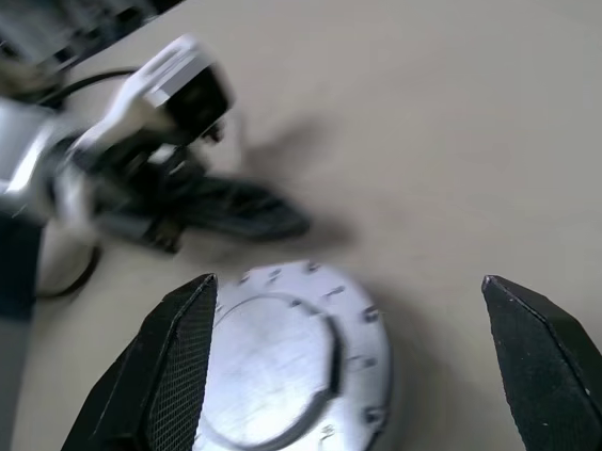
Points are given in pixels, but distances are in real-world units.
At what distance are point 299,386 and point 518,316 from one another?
0.265ft

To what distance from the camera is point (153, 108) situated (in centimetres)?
22.3

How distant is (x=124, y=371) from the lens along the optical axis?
68 millimetres

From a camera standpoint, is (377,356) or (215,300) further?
(377,356)

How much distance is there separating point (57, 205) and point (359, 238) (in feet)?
0.566

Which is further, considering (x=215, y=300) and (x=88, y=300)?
(x=88, y=300)

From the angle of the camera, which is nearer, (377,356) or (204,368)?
(204,368)

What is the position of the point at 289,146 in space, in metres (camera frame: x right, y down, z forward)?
(-0.007, -0.051, 0.272)

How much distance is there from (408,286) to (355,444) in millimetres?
71

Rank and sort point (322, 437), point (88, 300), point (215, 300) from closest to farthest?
point (215, 300)
point (322, 437)
point (88, 300)

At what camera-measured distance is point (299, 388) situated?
5.53 inches

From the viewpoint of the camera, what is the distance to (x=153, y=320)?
3.06 inches

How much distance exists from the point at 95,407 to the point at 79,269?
0.267 metres

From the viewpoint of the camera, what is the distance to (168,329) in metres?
0.076

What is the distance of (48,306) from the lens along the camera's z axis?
0.287m

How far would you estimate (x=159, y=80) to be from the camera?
0.739ft

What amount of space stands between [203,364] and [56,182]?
0.195 m

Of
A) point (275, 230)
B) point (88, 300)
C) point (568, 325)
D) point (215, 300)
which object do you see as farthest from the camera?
point (88, 300)

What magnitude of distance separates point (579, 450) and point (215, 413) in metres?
0.117

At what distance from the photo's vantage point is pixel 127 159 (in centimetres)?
20.5

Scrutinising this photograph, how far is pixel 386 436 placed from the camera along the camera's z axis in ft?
0.440

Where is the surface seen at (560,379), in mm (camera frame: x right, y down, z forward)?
(44, 26, 69)

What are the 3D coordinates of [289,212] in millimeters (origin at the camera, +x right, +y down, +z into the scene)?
(-5, -6, 200)
